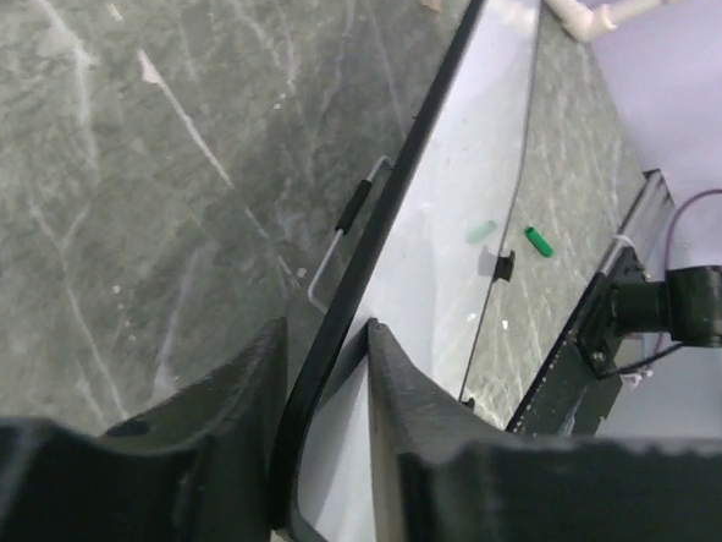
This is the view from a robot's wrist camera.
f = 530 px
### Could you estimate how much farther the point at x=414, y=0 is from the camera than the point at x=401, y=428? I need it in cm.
41.7 cm

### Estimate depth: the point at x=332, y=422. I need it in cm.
13.2 cm

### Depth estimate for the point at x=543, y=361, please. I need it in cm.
56.6 cm

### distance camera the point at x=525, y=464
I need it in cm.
3.4 cm

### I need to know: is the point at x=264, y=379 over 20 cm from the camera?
no

